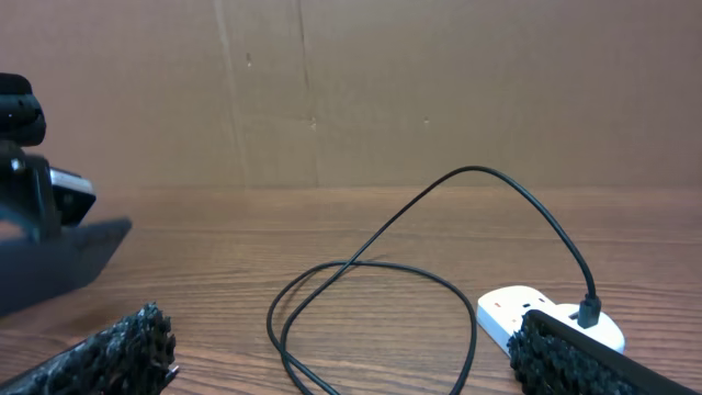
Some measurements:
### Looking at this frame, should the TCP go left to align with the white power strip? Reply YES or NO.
NO

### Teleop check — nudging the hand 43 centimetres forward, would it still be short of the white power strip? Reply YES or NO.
NO

